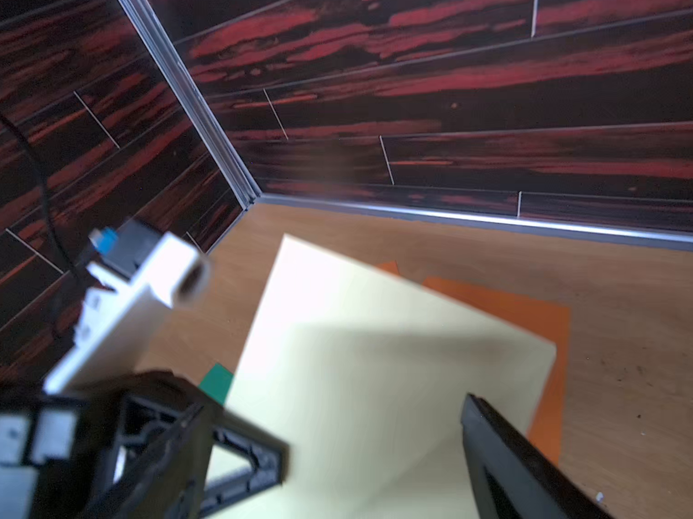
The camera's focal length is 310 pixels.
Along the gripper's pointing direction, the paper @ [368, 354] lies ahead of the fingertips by 4.7 centimeters.
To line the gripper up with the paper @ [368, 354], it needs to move 1.8 centimeters right.
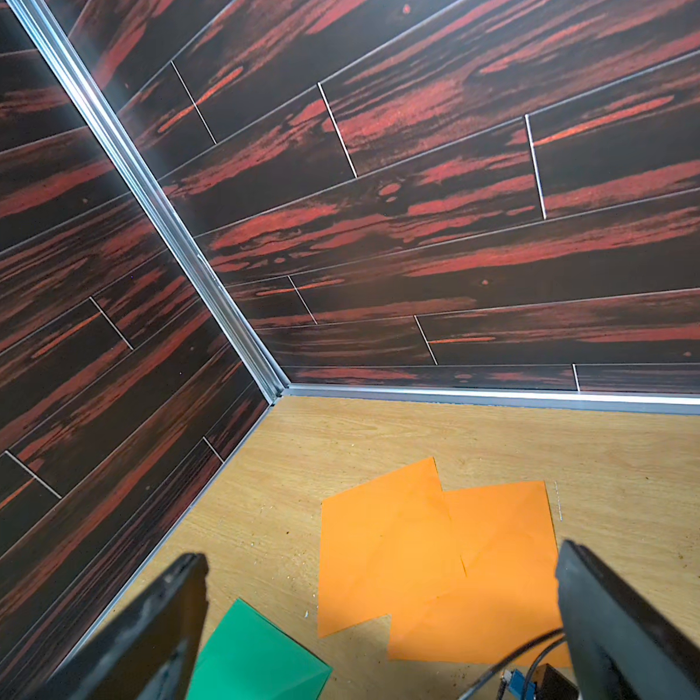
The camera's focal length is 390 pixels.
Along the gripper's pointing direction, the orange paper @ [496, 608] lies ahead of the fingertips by 19.4 centimeters.
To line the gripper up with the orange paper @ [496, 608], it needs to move 12.8 centimeters right.
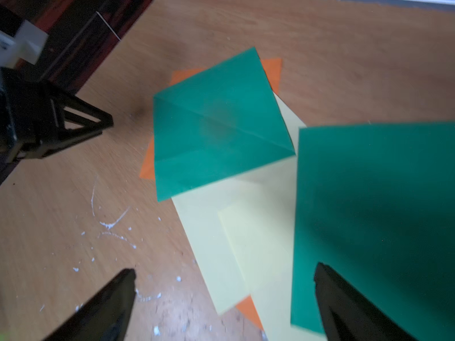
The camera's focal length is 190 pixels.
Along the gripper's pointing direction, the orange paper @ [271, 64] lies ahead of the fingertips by 24.9 centimeters.
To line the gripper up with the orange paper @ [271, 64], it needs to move 7.1 centimeters right.
